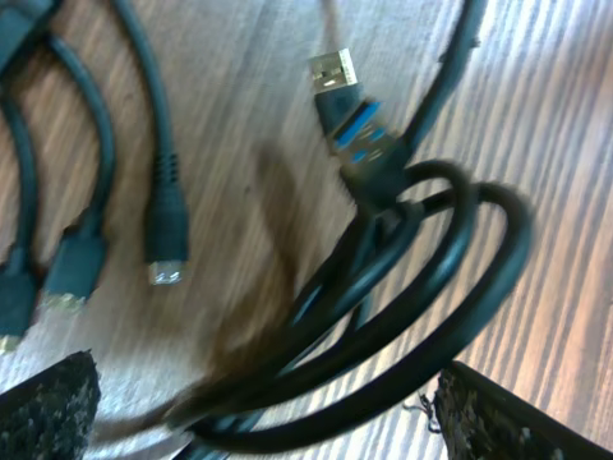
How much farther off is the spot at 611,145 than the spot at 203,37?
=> ~6.6 centimetres.
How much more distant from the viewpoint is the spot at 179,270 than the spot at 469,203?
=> ~5.0 centimetres.
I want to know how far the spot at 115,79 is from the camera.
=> ~14.1 centimetres.
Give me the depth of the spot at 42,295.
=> ~13.2 centimetres.
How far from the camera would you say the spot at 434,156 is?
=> ~18.3 centimetres.
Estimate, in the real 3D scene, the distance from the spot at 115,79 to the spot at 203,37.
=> ~3.6 centimetres.
